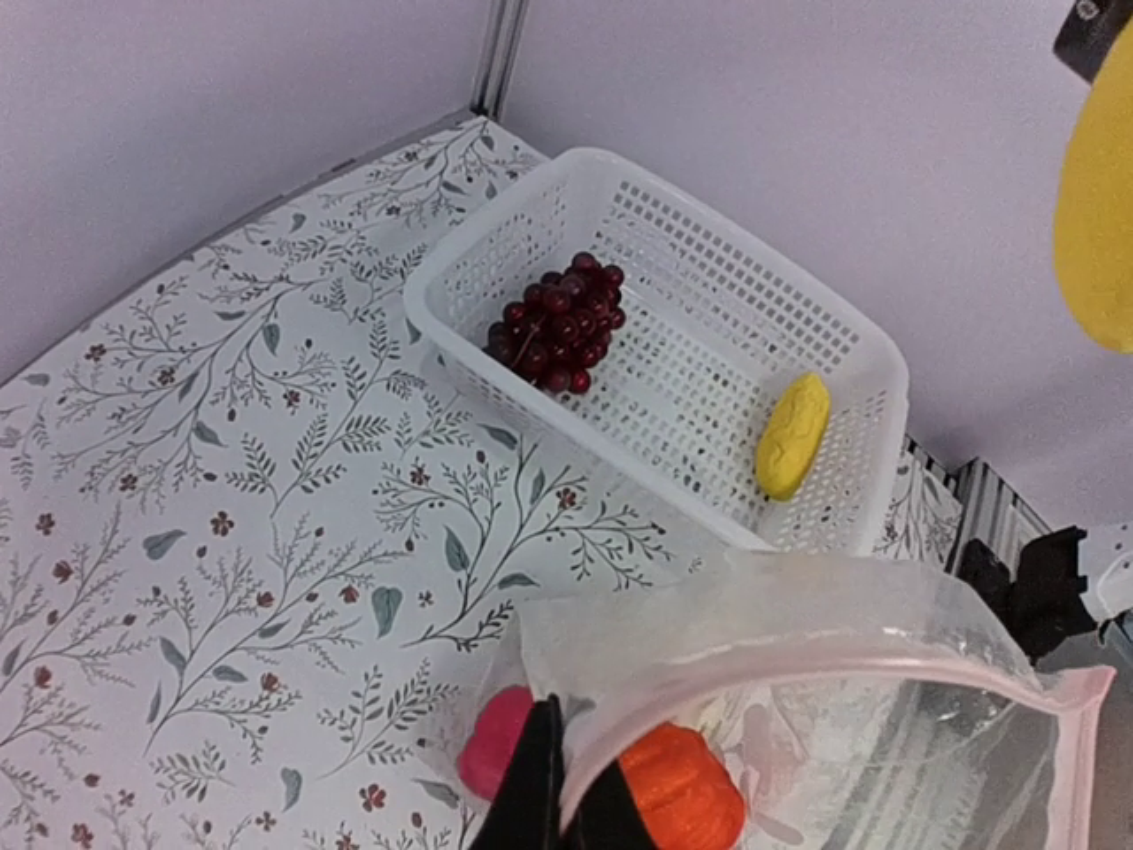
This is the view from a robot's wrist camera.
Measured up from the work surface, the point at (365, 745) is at 0.000 m.
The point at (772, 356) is 0.030 m above the work surface.
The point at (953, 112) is 0.273 m above the work surface.
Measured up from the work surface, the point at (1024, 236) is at 0.227 m.
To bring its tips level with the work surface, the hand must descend 0.285 m.
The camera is 0.389 m above the work surface.
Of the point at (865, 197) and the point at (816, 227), the point at (865, 197) is higher.
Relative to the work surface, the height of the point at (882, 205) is 0.154 m.
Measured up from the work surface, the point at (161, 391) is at 0.000 m.
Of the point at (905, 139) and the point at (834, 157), the point at (834, 157) is lower.
